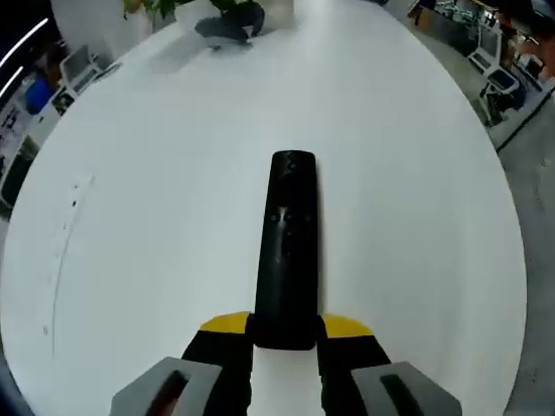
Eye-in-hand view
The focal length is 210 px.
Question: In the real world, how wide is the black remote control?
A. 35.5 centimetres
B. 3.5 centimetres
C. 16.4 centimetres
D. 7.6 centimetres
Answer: B.

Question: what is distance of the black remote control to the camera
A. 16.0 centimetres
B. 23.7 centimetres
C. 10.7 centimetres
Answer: C.

